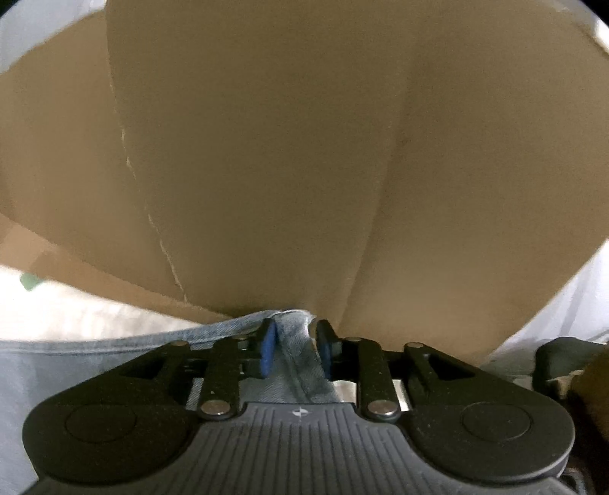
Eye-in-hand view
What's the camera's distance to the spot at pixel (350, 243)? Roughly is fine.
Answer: 13 cm.
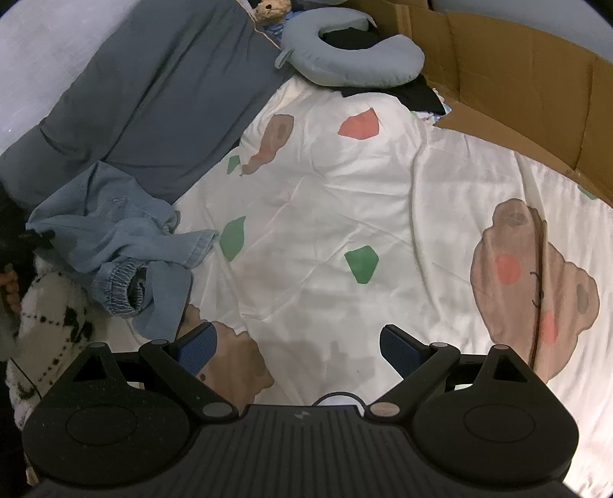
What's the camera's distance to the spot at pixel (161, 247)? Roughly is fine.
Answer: 42 cm.
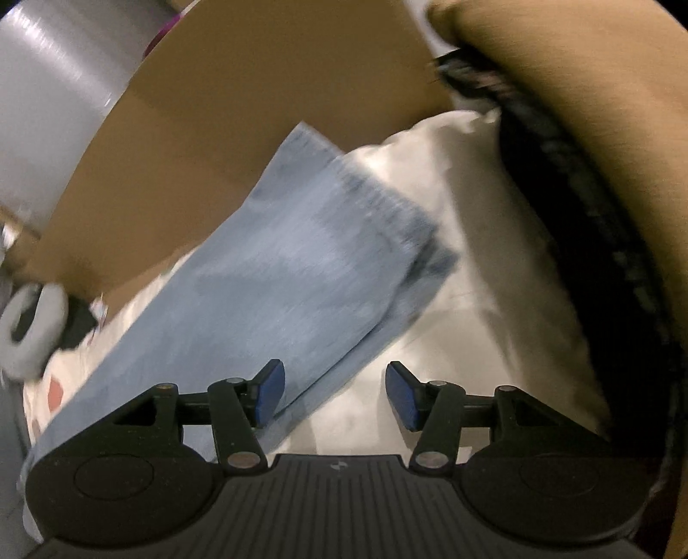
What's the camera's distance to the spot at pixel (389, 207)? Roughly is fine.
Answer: 18 cm.
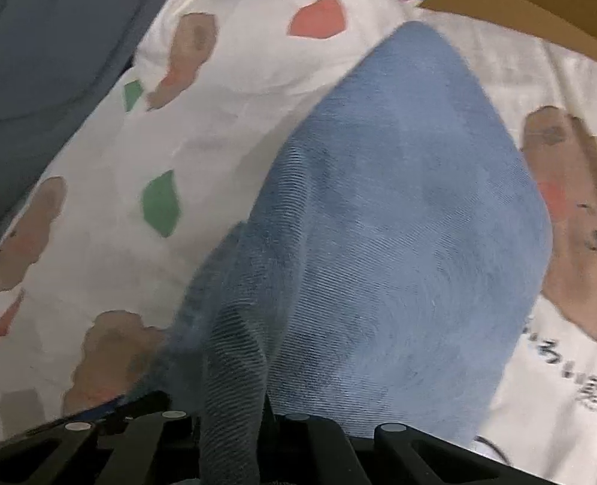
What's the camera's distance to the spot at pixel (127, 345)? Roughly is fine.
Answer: 42 cm.
